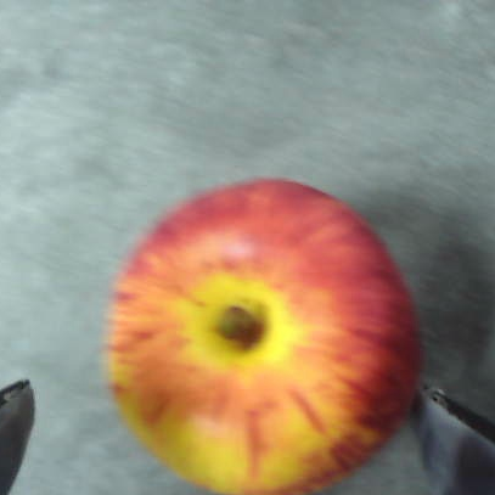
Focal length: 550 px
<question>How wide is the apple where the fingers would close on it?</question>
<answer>2.4 inches</answer>
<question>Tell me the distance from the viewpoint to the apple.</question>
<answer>4.0 inches</answer>
